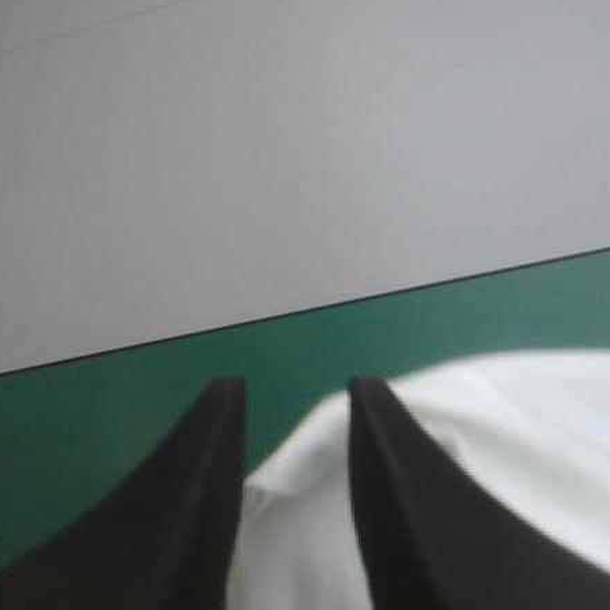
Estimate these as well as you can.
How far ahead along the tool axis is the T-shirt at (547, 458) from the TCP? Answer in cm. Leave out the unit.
13.2

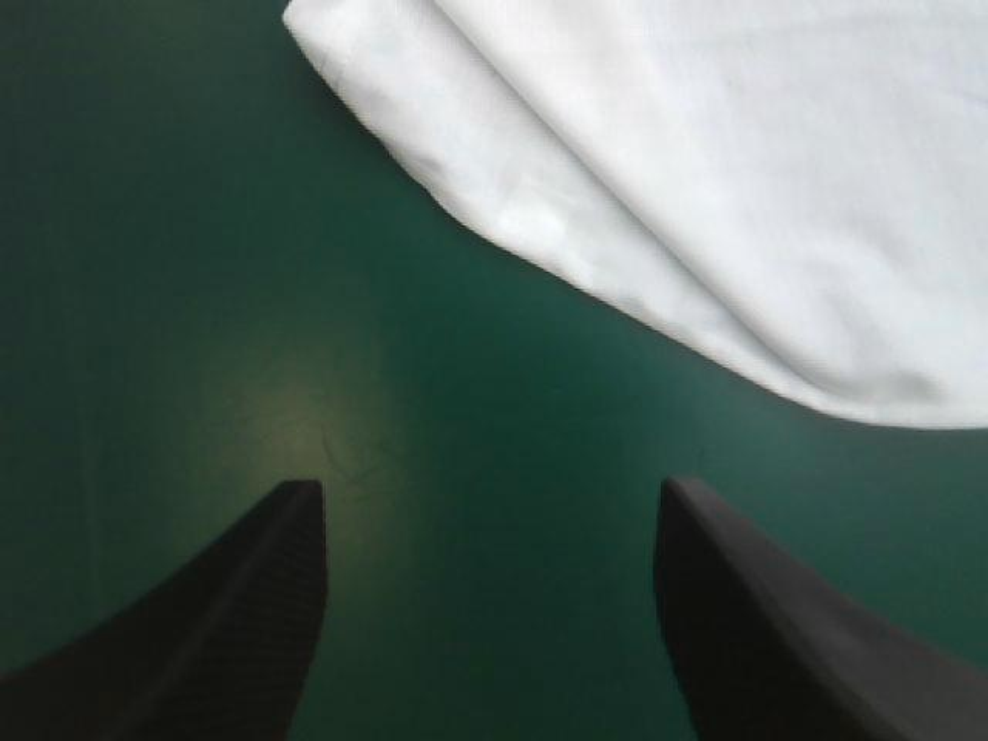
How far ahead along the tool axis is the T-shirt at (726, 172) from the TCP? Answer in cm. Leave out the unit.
13.2

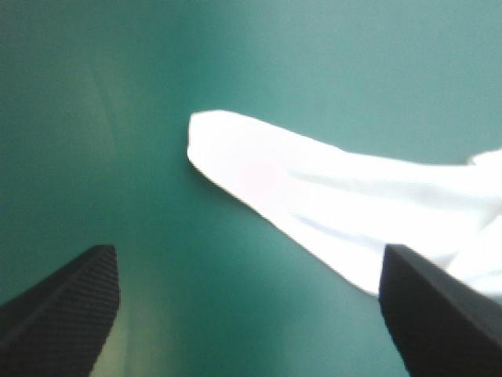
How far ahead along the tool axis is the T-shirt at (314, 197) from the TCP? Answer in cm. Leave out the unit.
17.7

